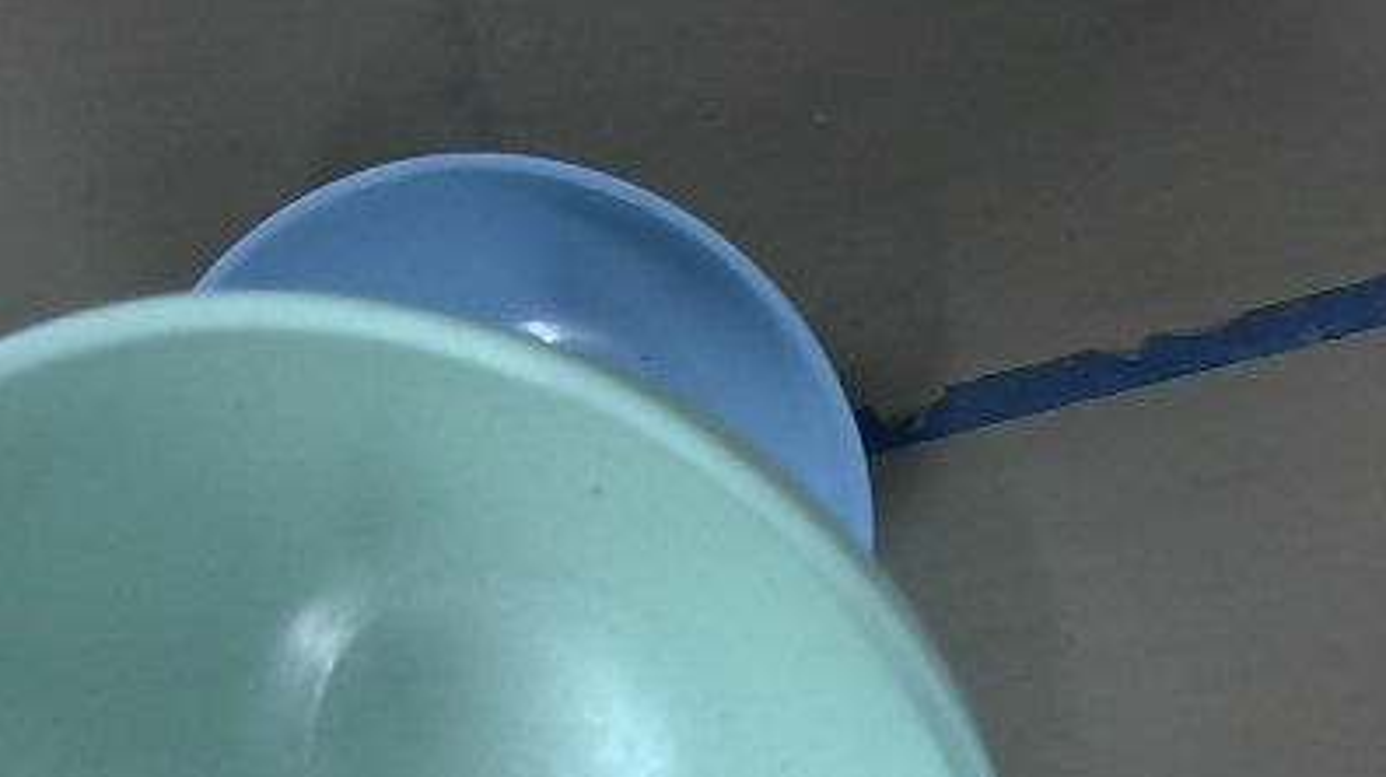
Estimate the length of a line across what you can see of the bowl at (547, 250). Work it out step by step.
Actual span ≈ 10.0 cm
Edge pixels: (309, 194), (848, 402)
Span in the image = √((848 − 309)² + (402 − 194)²) = 578 px
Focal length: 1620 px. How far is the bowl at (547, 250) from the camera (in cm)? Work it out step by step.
Distance from the camera = focal length × actual span ÷ span in the image = 1620 × 10.0 ÷ 578 = 28.0 cm
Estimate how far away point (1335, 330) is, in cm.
33.6
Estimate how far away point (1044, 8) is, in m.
0.326
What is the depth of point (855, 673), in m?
0.176
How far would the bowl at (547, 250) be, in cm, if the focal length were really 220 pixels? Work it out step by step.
Distance from the camera = focal length × actual span ÷ span in the image = 220 × 10.0 ÷ 578 = 3.8 cm
